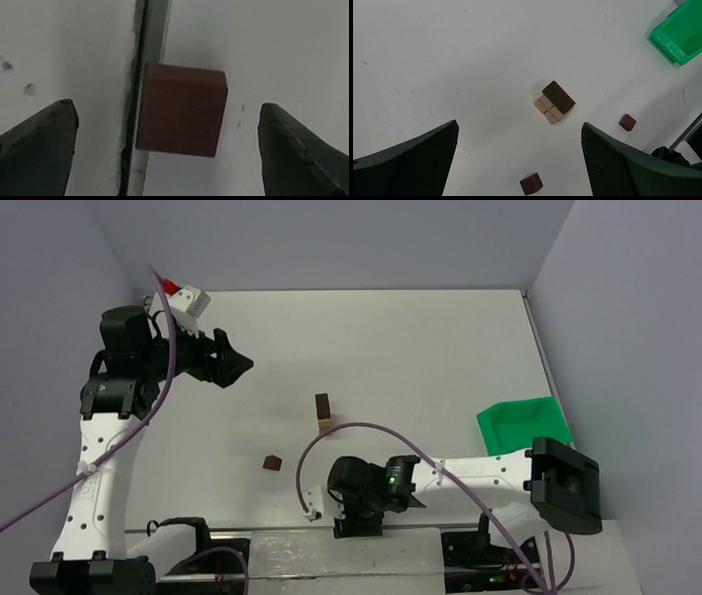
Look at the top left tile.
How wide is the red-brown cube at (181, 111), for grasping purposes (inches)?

1.2 in.

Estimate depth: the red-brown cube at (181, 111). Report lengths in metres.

0.174 m.

